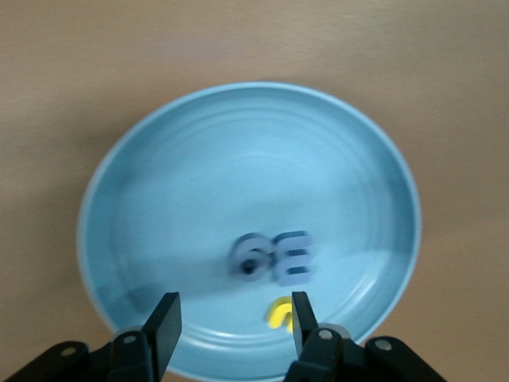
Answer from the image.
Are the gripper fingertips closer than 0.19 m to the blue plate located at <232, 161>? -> Yes.
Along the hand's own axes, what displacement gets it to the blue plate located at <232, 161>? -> 0.003 m to the left, then 0.075 m up, then 0.028 m forward.
